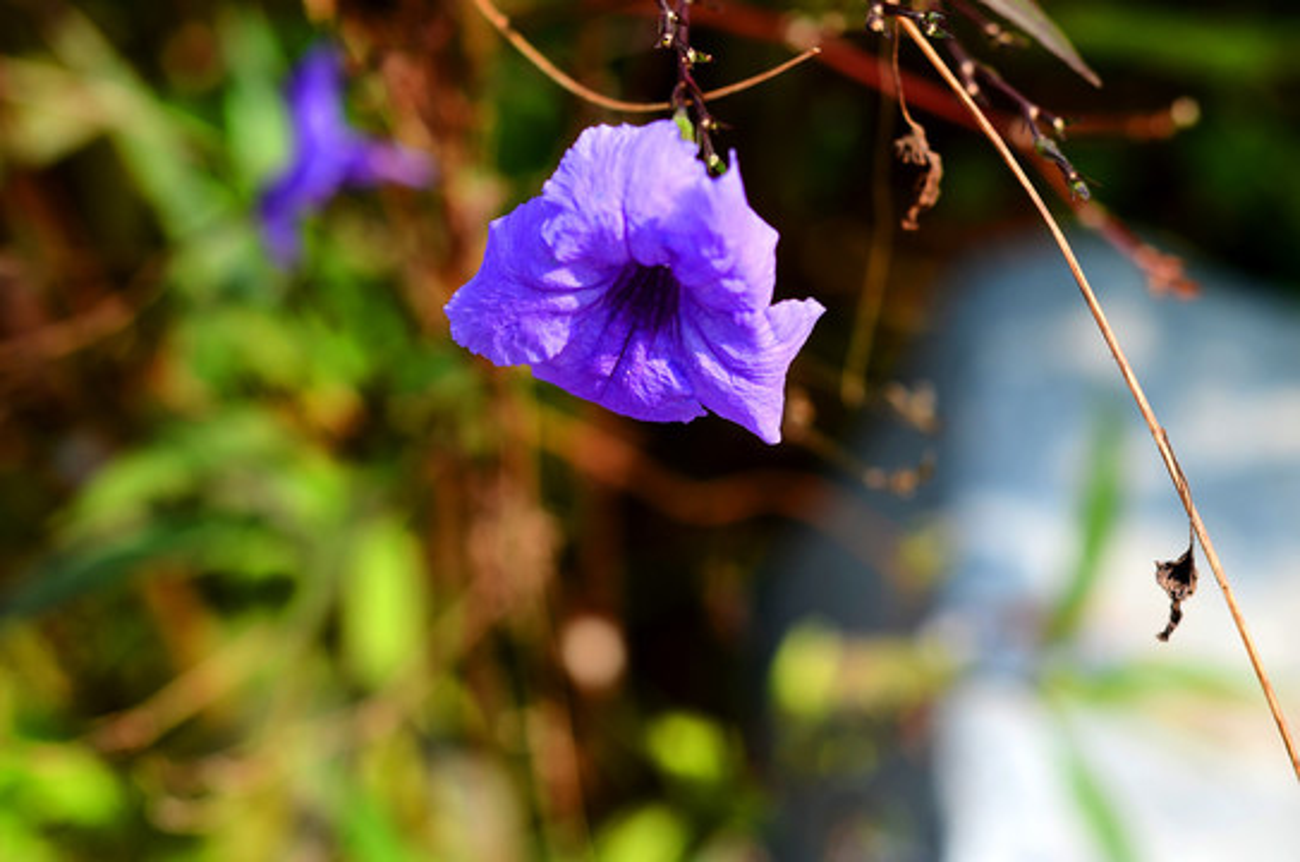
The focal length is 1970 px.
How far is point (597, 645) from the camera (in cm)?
49.3
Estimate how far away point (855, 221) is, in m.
0.58
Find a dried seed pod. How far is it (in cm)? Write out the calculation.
Location: (1176, 585)
Endpoints: (1167, 640), (1188, 542)
Size in pixels = √((1188 - 1167)² + (640 - 542)²) = 100 px
Real size ≈ 1.1 cm
Distance = focal length × real size / size in pixels = 1970 × 1.1 / 100 = 21.7 cm
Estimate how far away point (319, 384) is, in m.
0.46
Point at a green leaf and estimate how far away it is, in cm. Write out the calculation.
Location: (384, 602)
Endpoints: (377, 686), (389, 518)
Size in pixels = √((389 - 377)² + (686 - 518)²) = 168 px
Real size ≈ 3.7 cm
Distance = focal length × real size / size in pixels = 1970 × 3.7 / 168 = 43.4 cm
